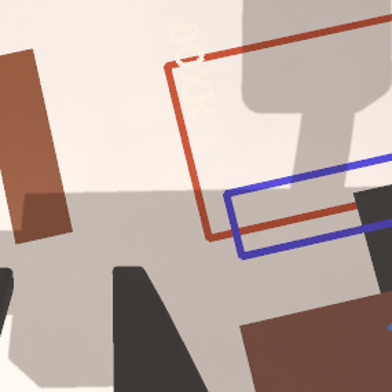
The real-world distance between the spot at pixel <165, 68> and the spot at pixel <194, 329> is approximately 8 centimeters.
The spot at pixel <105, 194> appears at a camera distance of 21 centimeters.
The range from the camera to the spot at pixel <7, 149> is 21 centimeters.
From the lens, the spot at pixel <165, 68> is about 22 centimeters away.
